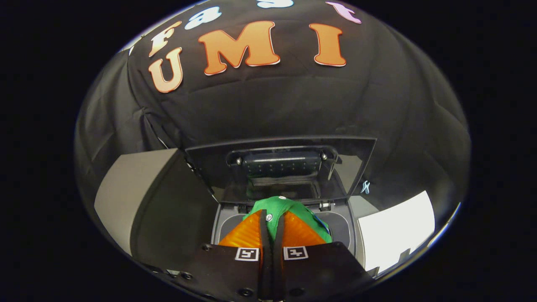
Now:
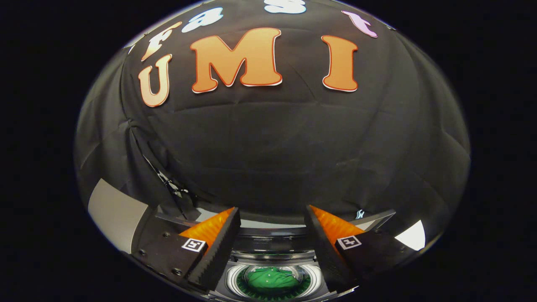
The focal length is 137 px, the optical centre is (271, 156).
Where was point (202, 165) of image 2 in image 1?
[215, 138]
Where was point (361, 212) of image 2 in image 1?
[366, 183]
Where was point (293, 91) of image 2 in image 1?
[290, 67]
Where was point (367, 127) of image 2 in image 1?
[360, 96]
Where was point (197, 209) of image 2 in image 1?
[211, 187]
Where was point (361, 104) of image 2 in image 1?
[351, 76]
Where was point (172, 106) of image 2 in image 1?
[186, 88]
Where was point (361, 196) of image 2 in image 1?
[364, 165]
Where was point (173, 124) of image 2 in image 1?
[187, 104]
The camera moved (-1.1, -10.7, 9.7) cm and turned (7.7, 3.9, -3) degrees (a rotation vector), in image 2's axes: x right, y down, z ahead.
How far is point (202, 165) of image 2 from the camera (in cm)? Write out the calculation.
In image 1: (215, 138)
Lens distortion: too large to triangulate
Depth by eye ≈ 78.4 cm
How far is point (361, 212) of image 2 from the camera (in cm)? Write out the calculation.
In image 1: (366, 183)
Lens distortion: too large to triangulate
Depth by eye ≈ 94.5 cm
